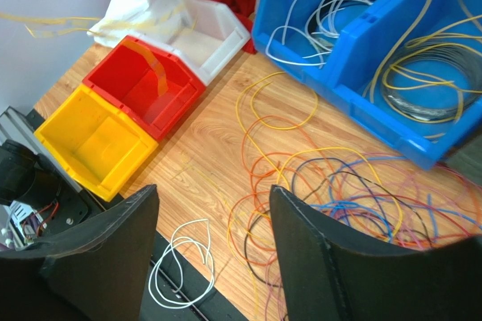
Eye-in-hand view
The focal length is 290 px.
### If this photo were flipped horizontally, which side would the blue bin at pixel (371, 34) be on, left or right? Format: JSON
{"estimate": "left"}

### Moving the yellow bin at pixel (99, 145) away from the photo's centre by pulling: which side is the puller on, right or left? Format: JSON
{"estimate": "left"}

